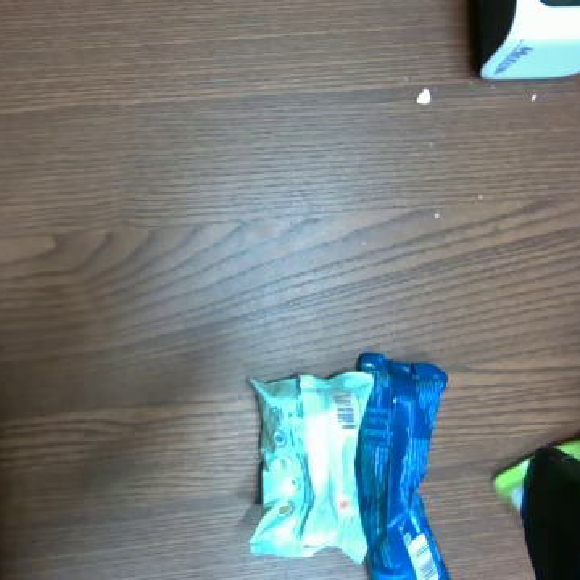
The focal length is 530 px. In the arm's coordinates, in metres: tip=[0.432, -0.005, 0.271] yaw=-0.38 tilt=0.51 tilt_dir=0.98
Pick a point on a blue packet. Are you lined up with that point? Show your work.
Blue packet: at (393, 472)
Going straight down, the gripper lands at: (193, 353)
Gap right in the image ≈ 0.133 m
Gap up in the image ≈ -0.077 m
Image right, in the arm's axes = (cos(yaw), sin(yaw)) = (cos(-0.38), sin(-0.38)) = (0.929, -0.371)
Image up, in the arm's axes = (-sin(yaw), cos(yaw)) = (0.371, 0.929)
Move = gap right × image right + gap up × image up = 0.133 × (0.929, -0.371) + (-0.077) × (0.371, 0.929) = (0.095, -0.121) m
Target = tip + move = (0.432, -0.005) + (0.095, -0.121) = (0.527, -0.126) m
Length of the move = √(0.095² + (-0.121)²) = 0.154 m
Lined up (within 0.02 m)? 0.154 ≥ 0.02, so no
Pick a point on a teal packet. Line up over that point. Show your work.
Teal packet: at (311, 408)
Going straight down, the gripper lands at: (193, 353)
Gap right in the image ≈ 0.078 m
Gap up in the image ≈ -0.034 m
Image right, in the arm's axes = (cos(yaw), sin(yaw)) = (cos(-0.38), sin(-0.38)) = (0.929, -0.371)
Image up, in the arm's axes = (-sin(yaw), cos(yaw)) = (0.371, 0.929)
Move = gap right × image right + gap up × image up = 0.078 × (0.929, -0.371) + (-0.034) × (0.371, 0.929) = (0.060, -0.061) m
Target = tip + move = (0.432, -0.005) + (0.060, -0.061) = (0.492, -0.066) m
Length of the move = √(0.060² + (-0.061)²) = 0.086 m
Already lined up (within 0.02 m)? 0.086 ≥ 0.02, so no
